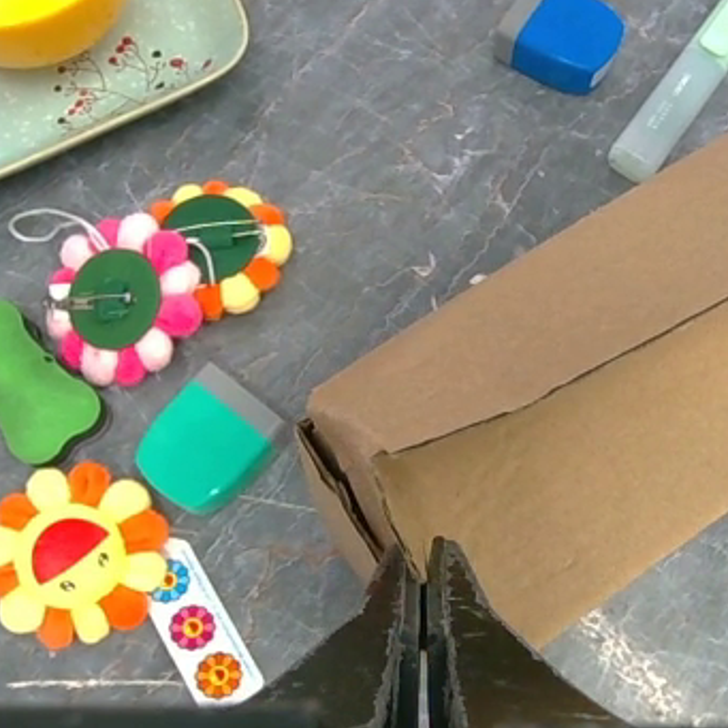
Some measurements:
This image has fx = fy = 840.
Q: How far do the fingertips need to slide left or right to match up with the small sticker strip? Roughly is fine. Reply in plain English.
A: The sideways correction needed to align the end effector with the small sticker strip is 83 millimetres left.
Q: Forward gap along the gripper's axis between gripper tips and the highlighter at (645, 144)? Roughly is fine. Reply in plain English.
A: Only counting the approach direction, the highlighter at (645, 144) is forward of the fingertip plane by 273 millimetres.
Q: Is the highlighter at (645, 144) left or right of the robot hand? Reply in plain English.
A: In the photo, the highlighter at (645, 144) is found to the right of the gripper.
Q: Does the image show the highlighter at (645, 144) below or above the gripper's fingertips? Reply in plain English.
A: In the image, the highlighter at (645, 144) is above the gripper's fingertips.
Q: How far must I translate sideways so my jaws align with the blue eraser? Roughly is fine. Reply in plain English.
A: Lining my fingers up with the blue eraser takes a sideways move of 60 millimetres right.
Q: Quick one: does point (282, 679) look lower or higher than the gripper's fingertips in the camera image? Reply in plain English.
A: Point (282, 679) is lower in the camera image.
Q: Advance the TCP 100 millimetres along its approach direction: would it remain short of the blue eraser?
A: yes
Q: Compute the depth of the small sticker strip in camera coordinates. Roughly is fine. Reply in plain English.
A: The distance from the camera to the small sticker strip is 325 millimetres.
